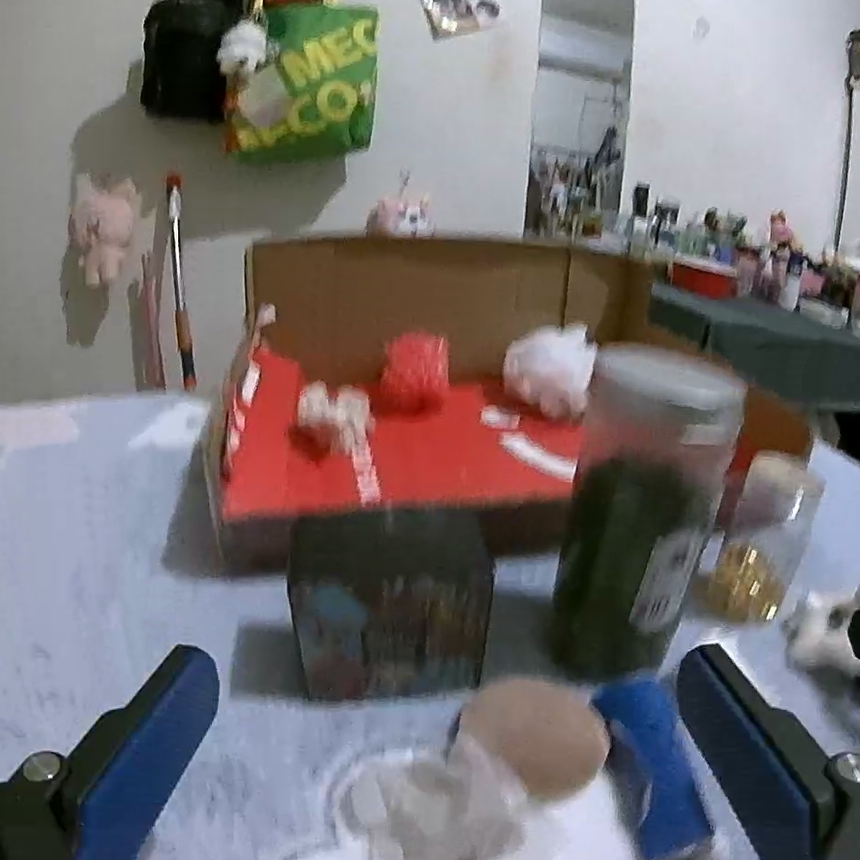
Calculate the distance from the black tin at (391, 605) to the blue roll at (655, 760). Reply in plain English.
I get 10.5 centimeters.
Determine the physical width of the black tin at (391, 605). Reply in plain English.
Maybe 6.7 centimeters.
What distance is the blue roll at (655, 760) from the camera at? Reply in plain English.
Roughly 16.5 centimeters from the viewpoint.
